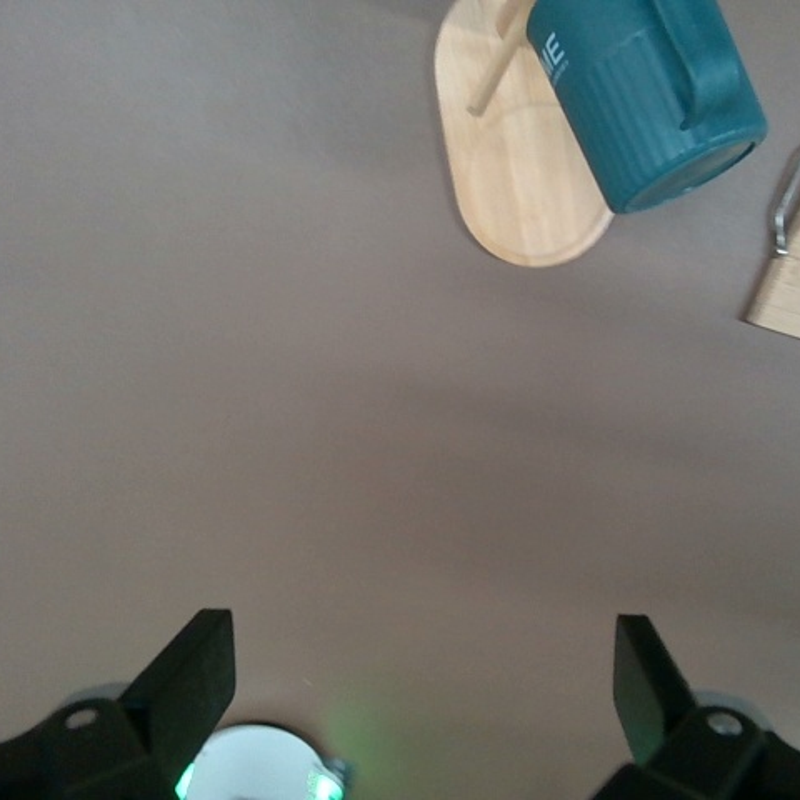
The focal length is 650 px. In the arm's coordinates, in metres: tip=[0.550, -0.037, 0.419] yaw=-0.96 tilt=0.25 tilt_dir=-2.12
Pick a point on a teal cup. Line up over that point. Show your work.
Teal cup: pixel (649, 75)
Where the gripper would land: (404, 328)
Offset right in the picture: about 0.105 m
Offset up in the picture: about 0.157 m
Picture right, in the arm's axes = (cos(yaw), sin(yaw)) = (cos(-0.96), sin(-0.96)) = (0.574, -0.819)
Picture up, in the arm's axes = (-sin(yaw), cos(yaw)) = (0.819, 0.574)
Move = offset right * picture right + offset up * picture up = 0.105 * (0.574, -0.819) + 0.157 * (0.819, 0.574) = (0.189, 0.004) m
Goal = tip + move = (0.550, -0.037) + (0.189, 0.004) = (0.739, -0.033) m
Length of the move = sqrt(0.189^2 + 0.004^2) = 0.189 m
Lined up before moving (within 0.02 m)? 0.189 >= 0.02, so no
